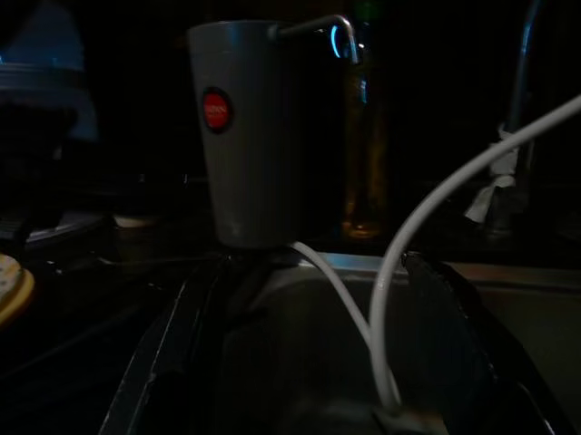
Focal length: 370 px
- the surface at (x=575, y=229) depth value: 16 inches
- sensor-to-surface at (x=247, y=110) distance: 15 inches
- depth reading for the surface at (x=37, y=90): 18 inches
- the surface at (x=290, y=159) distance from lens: 16 inches
